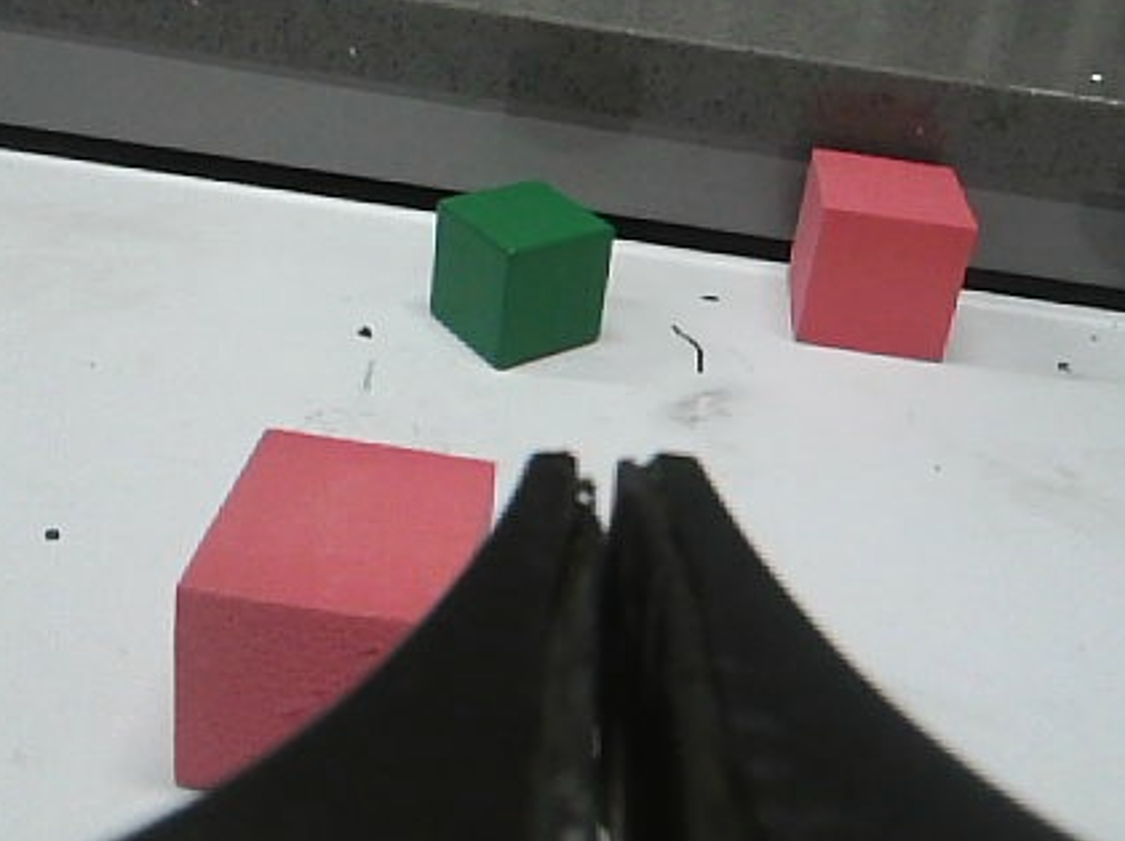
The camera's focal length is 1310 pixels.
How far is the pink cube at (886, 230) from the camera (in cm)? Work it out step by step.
Real size ≈ 8.0 cm
Endpoints: (868, 351), (897, 161)
Size in the image = sqrt((897 - 868)^2 + (351 - 161)^2) = 192 px
Distance = focal length * real size / size in the image = 1310 * 8.0 / 192 = 54.6 cm
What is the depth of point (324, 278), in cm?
52.2
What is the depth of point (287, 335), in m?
0.483
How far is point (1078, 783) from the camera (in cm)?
34.1
